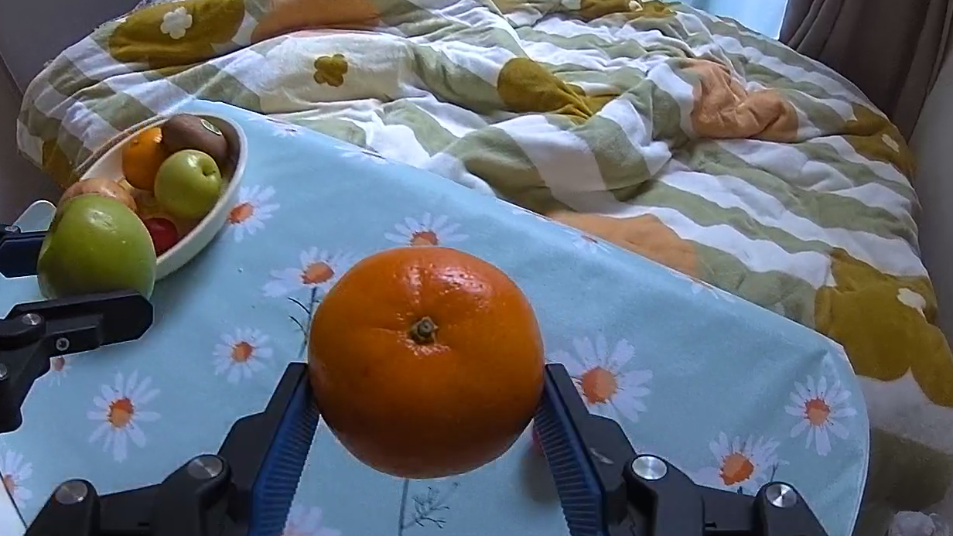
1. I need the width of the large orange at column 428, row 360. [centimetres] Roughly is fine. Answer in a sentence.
Side to side, the width of the large orange at column 428, row 360 is about 5 cm.
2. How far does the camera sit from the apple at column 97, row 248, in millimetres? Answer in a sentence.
The apple at column 97, row 248 sits 138 mm from the camera.
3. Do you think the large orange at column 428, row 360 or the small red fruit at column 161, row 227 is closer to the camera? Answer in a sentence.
Looking at the large orange at column 428, row 360 and the small red fruit at column 161, row 227, what sits nearer the lens is the large orange.
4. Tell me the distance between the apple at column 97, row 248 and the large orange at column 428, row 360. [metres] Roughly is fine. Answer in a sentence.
Measured in 3D, the distance from the apple at column 97, row 248 to the large orange at column 428, row 360 is 0.12 m.
